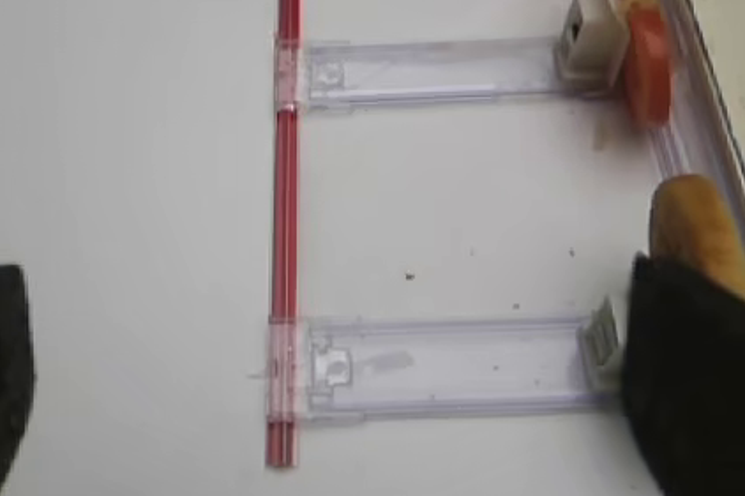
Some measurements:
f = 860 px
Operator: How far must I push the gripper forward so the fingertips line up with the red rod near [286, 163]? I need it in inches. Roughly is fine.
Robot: Approximately 10 inches.
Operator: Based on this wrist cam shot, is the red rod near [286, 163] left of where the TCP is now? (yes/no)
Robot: yes
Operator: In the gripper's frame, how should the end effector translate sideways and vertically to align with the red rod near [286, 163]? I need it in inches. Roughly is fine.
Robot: 1 inch left / 3 inches down.
